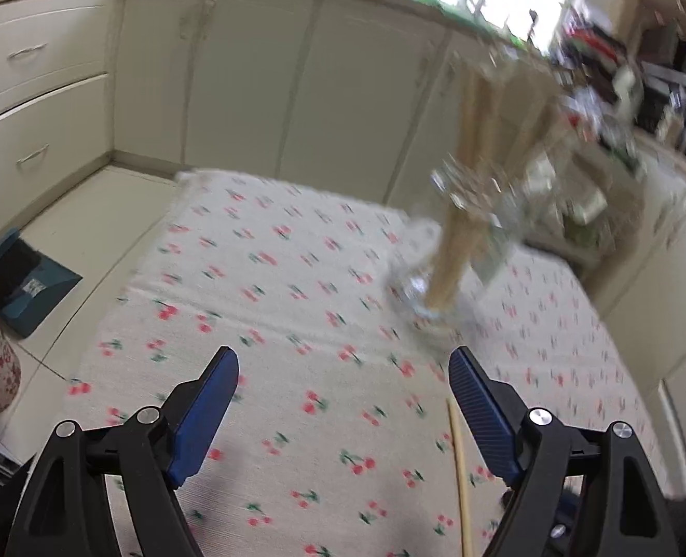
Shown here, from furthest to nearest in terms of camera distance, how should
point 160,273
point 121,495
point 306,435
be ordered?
point 160,273 > point 306,435 > point 121,495

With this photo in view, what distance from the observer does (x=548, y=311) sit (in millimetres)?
306

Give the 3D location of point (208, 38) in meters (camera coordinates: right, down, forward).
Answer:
(-0.416, -0.733, 0.712)

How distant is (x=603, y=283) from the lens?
2.627 feet

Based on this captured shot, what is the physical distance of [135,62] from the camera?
2.453 feet

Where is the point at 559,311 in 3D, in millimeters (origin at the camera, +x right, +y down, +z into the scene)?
(252, 42, 311)

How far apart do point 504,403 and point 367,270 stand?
202 mm

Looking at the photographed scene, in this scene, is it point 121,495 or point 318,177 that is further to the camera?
point 318,177

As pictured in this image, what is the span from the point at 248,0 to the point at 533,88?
2.720ft

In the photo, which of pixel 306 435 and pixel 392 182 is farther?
pixel 392 182

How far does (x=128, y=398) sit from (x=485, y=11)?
173.5cm

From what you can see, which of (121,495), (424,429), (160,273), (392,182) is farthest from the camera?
(392,182)

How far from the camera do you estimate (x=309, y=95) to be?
82.9cm

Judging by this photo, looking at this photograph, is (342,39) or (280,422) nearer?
(280,422)

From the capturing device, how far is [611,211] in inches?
27.98

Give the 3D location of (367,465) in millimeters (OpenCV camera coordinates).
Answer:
(13, 101, 151)

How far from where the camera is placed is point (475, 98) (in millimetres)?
186

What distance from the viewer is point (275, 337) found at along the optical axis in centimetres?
19.6

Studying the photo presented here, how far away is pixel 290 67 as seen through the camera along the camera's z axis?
0.775 meters

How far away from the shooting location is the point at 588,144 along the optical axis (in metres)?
0.554

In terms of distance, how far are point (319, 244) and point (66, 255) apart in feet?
2.817

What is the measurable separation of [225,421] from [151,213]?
973mm

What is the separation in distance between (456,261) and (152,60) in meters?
1.153
